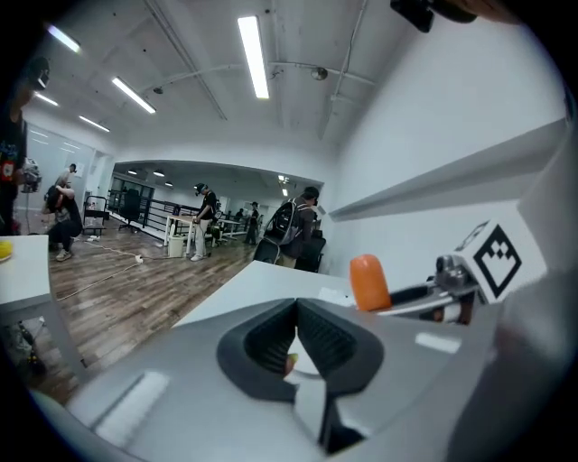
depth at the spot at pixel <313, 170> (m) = 2.7
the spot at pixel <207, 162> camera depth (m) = 2.6
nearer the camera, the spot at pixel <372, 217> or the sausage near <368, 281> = sausage near <368, 281>
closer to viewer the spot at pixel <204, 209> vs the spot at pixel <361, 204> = spot at pixel <361, 204>
